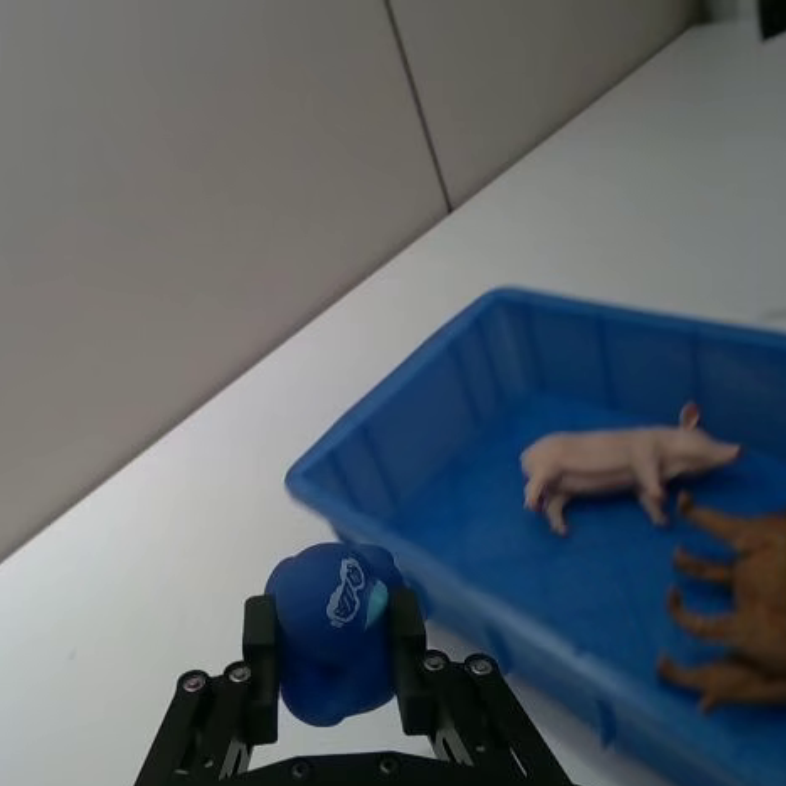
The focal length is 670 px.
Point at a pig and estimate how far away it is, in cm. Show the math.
Location: (628, 463)
Endpoints: (524, 497), (740, 451)
Size in the image = √((740 − 524)² + (497 − 451)²) = 221 px
Real size ≈ 9.5 cm
Distance = focal length × real size / size in the image = 670 × 9.5 / 221 = 28.8 cm
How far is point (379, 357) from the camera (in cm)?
49.9
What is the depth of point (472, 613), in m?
0.24
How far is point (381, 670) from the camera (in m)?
0.17
